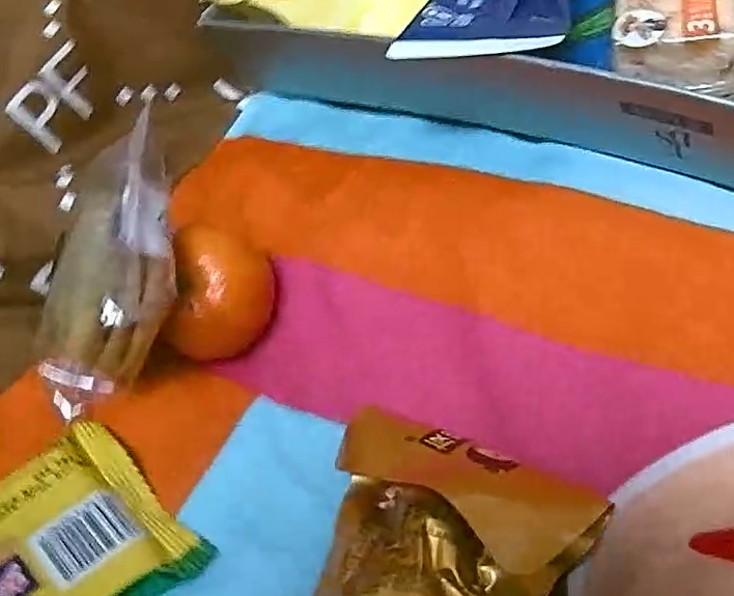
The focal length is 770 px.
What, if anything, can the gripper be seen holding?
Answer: Nothing that can be seen
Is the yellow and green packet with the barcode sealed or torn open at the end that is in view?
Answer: Sealed
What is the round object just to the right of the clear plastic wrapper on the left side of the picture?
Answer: It is a shiny orange fruit, like a mandarin or an orange.
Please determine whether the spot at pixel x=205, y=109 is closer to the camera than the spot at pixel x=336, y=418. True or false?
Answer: false
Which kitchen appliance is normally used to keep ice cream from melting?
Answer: A freezer
